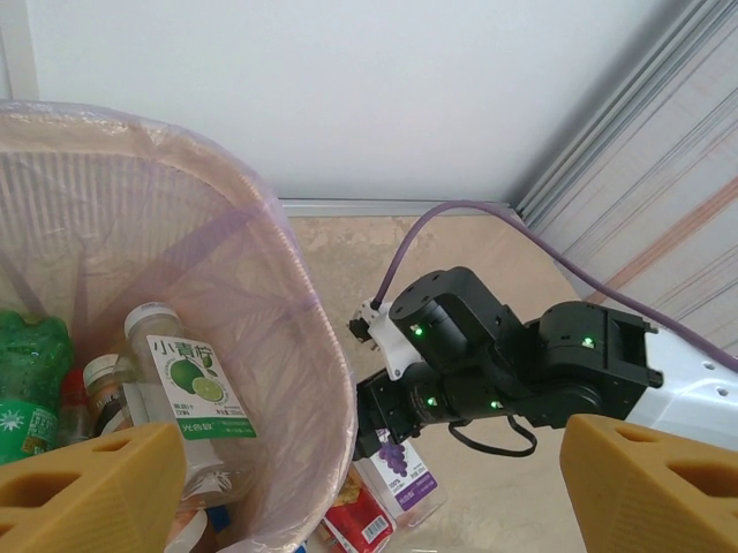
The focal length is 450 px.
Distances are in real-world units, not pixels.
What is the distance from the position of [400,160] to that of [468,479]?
1.824 feet

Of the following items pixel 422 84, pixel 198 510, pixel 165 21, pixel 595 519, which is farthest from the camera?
pixel 422 84

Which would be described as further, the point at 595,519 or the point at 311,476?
the point at 311,476

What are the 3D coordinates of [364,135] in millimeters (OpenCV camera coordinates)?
(1, -235, 763)

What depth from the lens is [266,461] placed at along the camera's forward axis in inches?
10.53

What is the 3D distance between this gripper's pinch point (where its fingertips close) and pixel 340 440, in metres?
0.11

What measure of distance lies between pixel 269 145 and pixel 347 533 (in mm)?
549

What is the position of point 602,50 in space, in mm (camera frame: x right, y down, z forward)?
(437, -410, 816)

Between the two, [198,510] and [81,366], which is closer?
[198,510]

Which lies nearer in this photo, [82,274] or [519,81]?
[82,274]

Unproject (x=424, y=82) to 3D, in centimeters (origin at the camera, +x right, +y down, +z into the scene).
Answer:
(9.8, -30.8, 72.2)

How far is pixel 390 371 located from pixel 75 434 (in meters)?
0.25

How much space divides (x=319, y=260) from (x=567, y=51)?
577 mm

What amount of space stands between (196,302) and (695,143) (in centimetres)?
85.0

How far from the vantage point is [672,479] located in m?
0.06

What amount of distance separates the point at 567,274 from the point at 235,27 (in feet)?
2.55

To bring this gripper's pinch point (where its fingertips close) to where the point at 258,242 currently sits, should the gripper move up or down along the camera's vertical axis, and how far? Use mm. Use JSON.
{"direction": "up", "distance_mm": 52}

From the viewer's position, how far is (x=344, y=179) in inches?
32.59

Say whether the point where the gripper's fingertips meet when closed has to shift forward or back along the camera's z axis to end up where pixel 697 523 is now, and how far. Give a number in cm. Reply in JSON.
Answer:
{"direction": "back", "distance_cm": 3.7}

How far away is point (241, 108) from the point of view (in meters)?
0.64

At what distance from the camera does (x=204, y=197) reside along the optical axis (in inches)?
11.03

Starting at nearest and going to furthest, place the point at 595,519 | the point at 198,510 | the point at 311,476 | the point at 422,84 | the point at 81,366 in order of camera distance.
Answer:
1. the point at 595,519
2. the point at 311,476
3. the point at 198,510
4. the point at 81,366
5. the point at 422,84

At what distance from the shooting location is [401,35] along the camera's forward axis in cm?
63.8

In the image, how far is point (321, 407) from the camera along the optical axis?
0.22 m

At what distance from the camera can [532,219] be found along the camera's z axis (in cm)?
103.8

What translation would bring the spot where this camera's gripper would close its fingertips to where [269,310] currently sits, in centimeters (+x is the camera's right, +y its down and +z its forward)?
(-5.6, -1.3, 16.6)

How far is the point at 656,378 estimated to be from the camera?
0.28 meters
